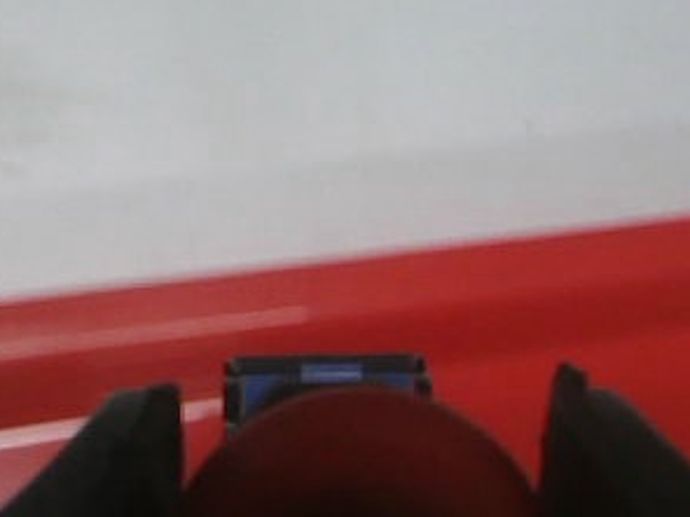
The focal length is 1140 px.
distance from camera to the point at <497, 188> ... 11.0 in
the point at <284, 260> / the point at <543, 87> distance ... 3.2 in
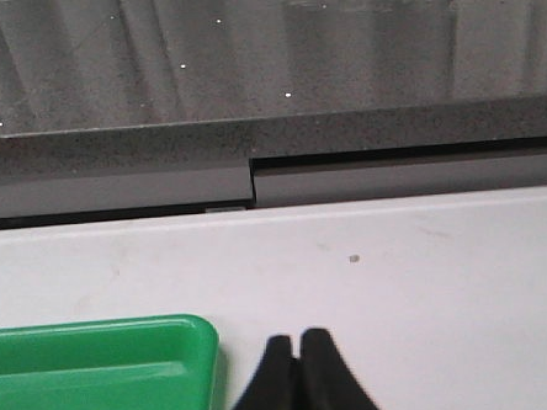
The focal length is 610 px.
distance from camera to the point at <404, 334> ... 16.7 in
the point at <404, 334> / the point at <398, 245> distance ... 4.3 in
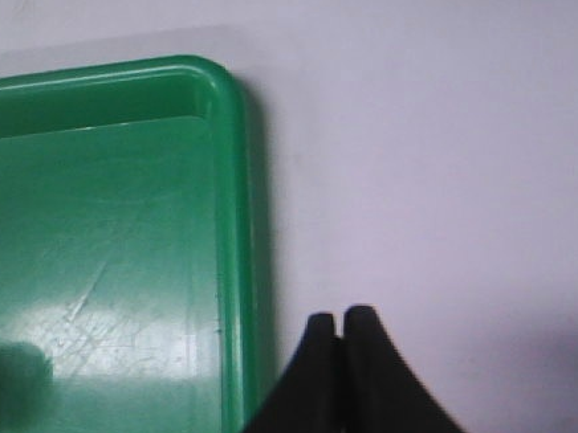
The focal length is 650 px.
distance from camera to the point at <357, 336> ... 4.0 in
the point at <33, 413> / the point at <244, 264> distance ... 4.7 in
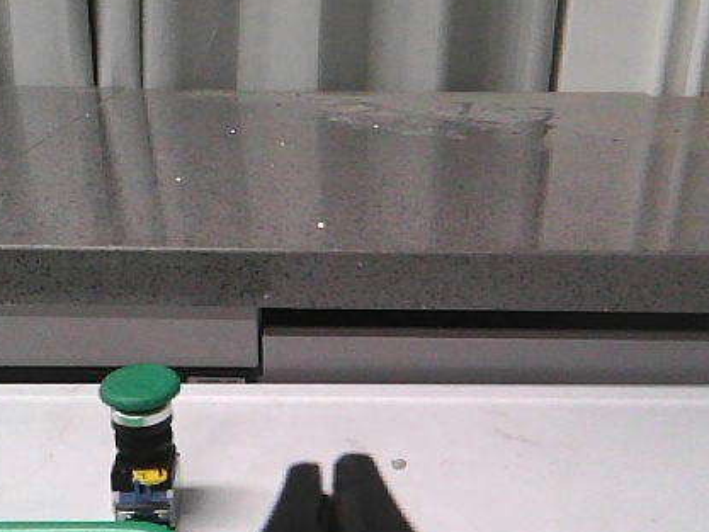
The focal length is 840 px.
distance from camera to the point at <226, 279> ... 20.6 in
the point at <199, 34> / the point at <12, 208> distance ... 22.2 in
